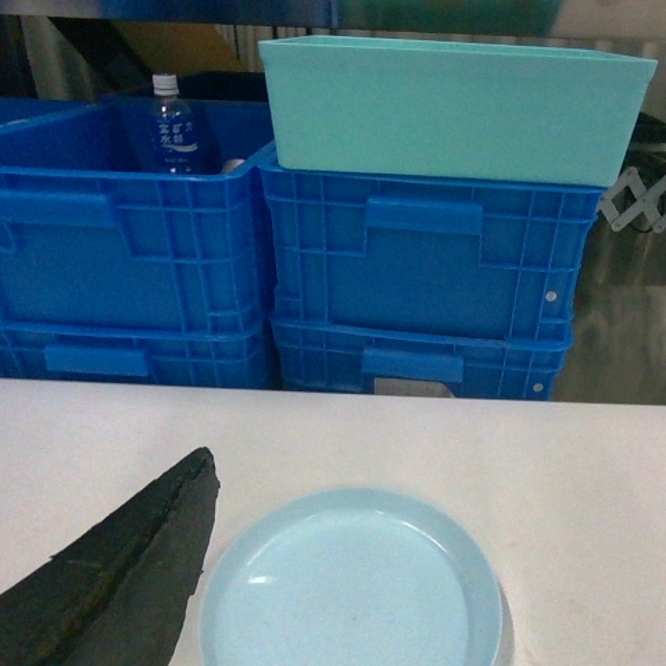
Q1. Which side of centre would the teal bin seen at 448,110 appear on in a copy of this photo wrongly mirrored left-to-right twice, left or right?
a) right
b) left
A1. a

Q2. If this photo were printed across a two-page spread, which page would the teal bin seen at 448,110 be on, right or left?
a) left
b) right
A2. b

